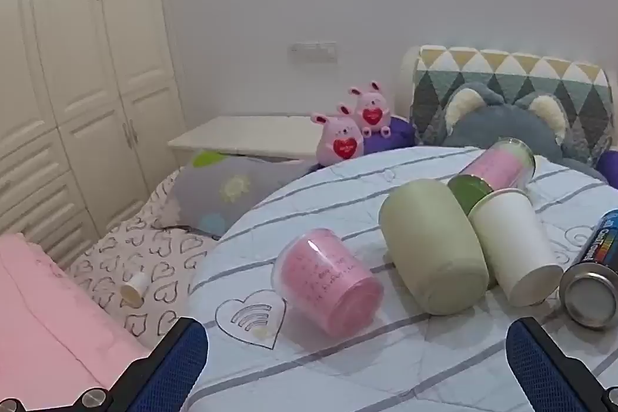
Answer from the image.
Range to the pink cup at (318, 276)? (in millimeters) 256 millimeters
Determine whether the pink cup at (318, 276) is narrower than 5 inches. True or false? true
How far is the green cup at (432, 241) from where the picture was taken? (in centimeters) 26.9 centimeters
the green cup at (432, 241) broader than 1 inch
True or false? true
